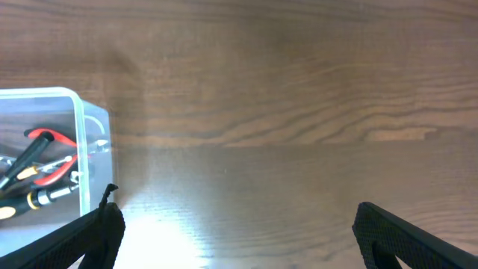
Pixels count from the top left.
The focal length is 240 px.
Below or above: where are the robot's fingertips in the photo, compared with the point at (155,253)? above
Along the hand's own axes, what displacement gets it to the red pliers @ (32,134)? left 11.3 inches; down 2.7 inches; forward 9.1 inches
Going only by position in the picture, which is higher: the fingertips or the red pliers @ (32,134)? the red pliers @ (32,134)
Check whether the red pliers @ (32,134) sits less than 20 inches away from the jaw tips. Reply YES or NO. YES
